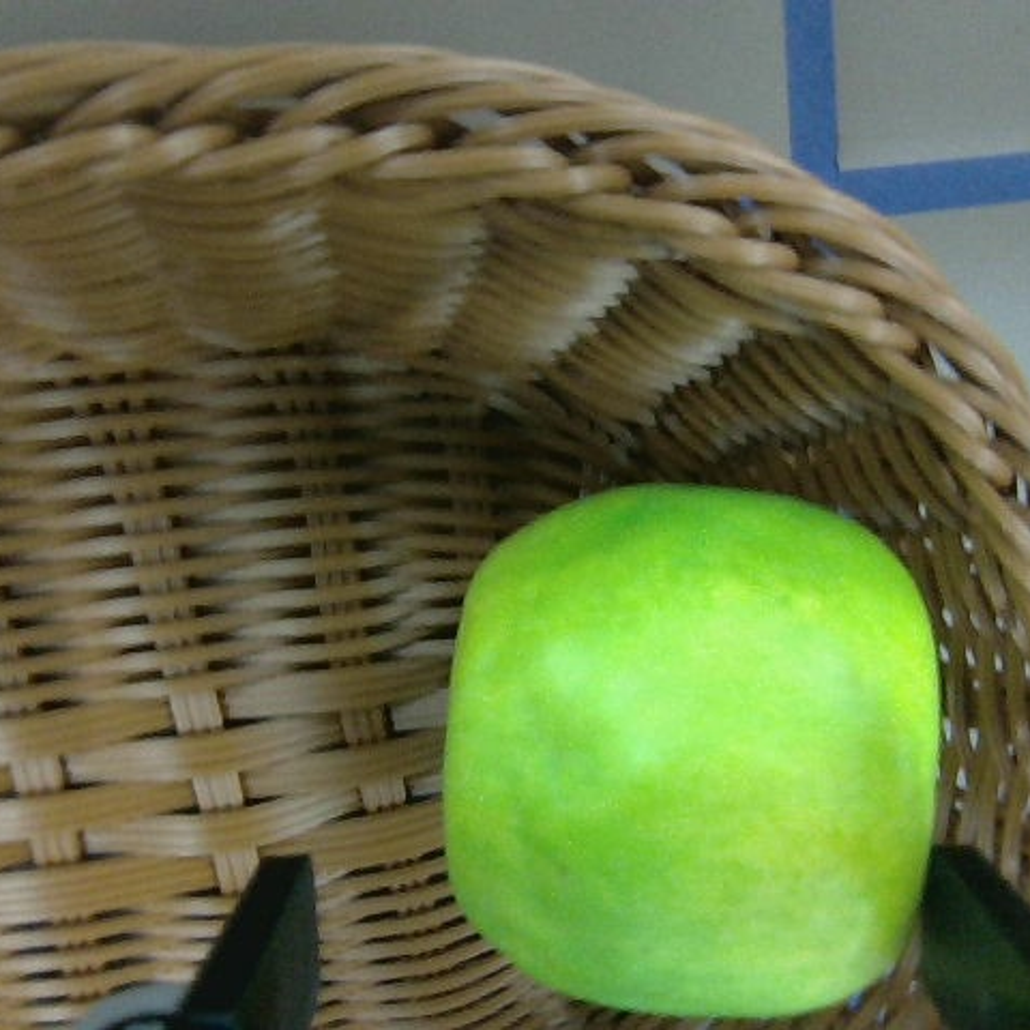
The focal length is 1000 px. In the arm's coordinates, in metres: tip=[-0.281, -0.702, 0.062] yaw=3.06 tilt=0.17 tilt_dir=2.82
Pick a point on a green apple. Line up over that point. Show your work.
Green apple: pixel (694, 749)
Going straight down, the gripper lands at: (612, 874)
Gap right in the picture ≈ 0.008 m
Gap up in the picture ≈ 0.029 m
Picture right, in the arm's axes = (cos(yaw), sin(yaw)) = (cos(3.06), sin(3.06)) = (-0.997, 0.082)
Picture up, in the arm's axes = (-sin(yaw), cos(yaw)) = (-0.082, -0.997)
Move = gap right · picture right + gap up · picture up = 0.008 · (-0.997, 0.082) + 0.029 · (-0.082, -0.997) = (-0.010, -0.028) m
New position = tip + move = (-0.281, -0.702) + (-0.010, -0.028) = (-0.291, -0.730) m
Length of the move = √((-0.010)² + (-0.028)²) = 0.030 m
Lined up already (within 0.02 m)? 0.030 ≥ 0.02, so no
